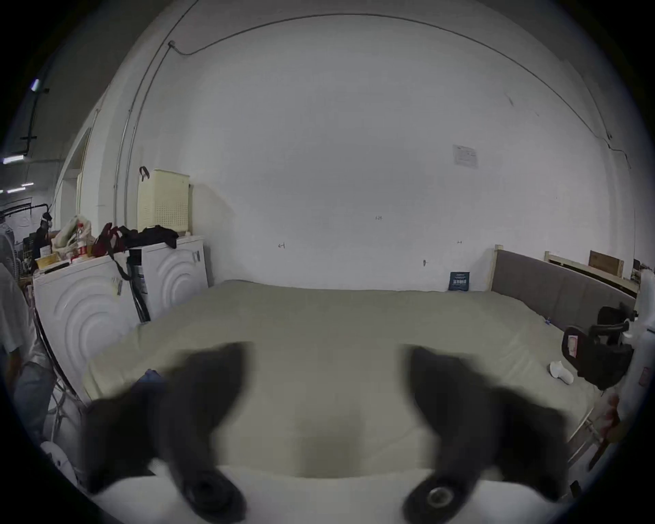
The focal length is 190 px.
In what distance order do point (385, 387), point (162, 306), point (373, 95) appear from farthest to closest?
point (373, 95), point (162, 306), point (385, 387)

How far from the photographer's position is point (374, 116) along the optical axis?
1.039 m

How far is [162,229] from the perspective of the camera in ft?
2.924

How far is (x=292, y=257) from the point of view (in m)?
1.284

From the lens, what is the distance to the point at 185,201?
3.884 ft

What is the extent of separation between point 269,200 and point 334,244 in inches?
20.88

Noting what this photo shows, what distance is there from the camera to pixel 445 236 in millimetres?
1147

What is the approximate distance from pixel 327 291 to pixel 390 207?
26.00 inches

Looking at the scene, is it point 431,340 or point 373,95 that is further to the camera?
point 373,95

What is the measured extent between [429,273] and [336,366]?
3.232ft

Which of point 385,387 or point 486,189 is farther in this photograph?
point 486,189

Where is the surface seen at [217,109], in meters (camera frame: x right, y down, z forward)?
(-0.922, -1.280, 1.102)

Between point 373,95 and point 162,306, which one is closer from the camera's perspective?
point 162,306

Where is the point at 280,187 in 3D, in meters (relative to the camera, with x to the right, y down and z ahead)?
(-0.318, -0.502, 1.202)

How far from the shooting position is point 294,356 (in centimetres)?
55.7

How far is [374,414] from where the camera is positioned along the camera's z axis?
347mm

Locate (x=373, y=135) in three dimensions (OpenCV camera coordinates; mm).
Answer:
(297, -832, 1071)

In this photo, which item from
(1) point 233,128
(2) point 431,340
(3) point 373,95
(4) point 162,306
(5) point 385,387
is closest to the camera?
(5) point 385,387

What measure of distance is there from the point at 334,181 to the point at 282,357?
3.382 feet

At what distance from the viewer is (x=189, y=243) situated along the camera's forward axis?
1063mm

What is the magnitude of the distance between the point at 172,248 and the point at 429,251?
1.621 metres

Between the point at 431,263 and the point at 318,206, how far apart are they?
84.3cm

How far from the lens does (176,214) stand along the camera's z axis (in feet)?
3.622
